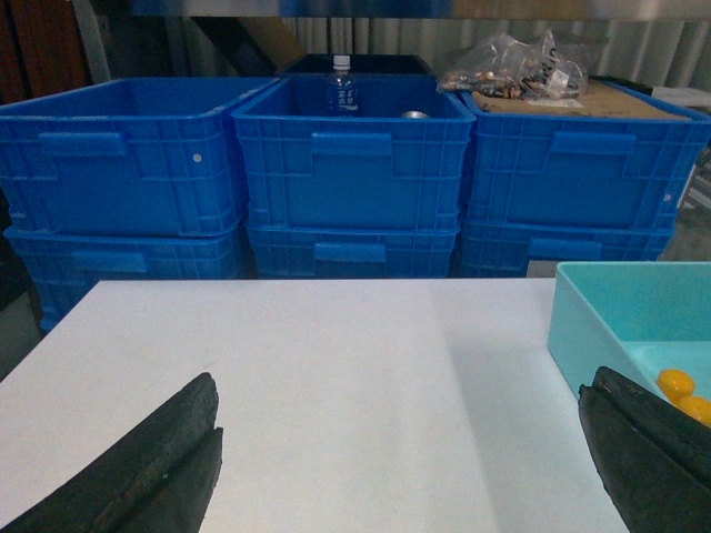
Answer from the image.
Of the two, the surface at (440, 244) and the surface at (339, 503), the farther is the surface at (440, 244).
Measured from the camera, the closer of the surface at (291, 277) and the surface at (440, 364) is the surface at (440, 364).
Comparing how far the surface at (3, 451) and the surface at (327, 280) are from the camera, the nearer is the surface at (3, 451).
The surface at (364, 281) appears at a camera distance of 616 millimeters.
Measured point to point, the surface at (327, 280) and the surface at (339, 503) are 329 millimeters apart.
